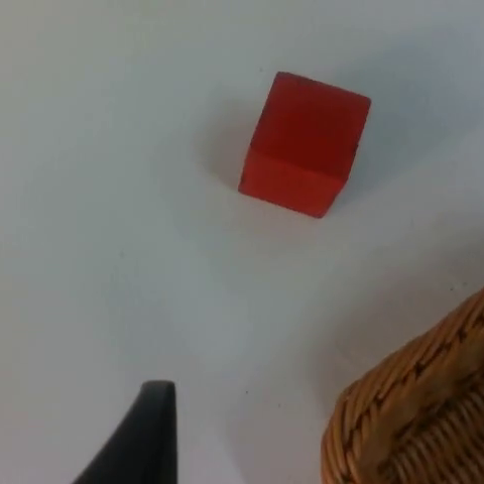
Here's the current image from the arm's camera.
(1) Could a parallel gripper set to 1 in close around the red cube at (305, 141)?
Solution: no
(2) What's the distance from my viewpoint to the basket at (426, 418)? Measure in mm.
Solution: 291 mm
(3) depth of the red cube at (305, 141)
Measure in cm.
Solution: 29.6 cm
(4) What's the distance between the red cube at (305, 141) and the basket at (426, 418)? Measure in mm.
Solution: 142 mm
